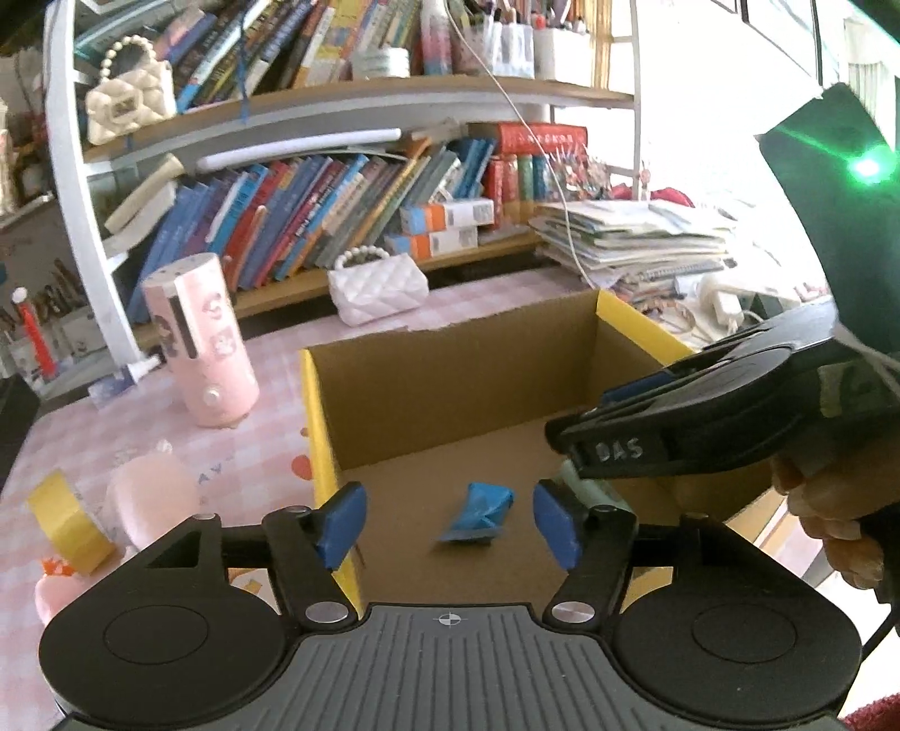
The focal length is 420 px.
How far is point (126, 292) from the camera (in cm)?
49.0
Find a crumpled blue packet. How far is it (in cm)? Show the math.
Position in the image: (478, 509)
Opposite edges: (464, 543), (497, 485)
Size in pixels = √((497 − 464)² + (543 − 485)²) = 67 px
Actual size ≈ 4.6 cm
Distance = focal length × actual size / size in pixels = 420 × 4.6 / 67 = 28.8 cm
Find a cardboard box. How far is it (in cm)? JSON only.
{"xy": [450, 388], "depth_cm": 31.9}
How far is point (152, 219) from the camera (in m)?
0.430
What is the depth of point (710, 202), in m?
1.055
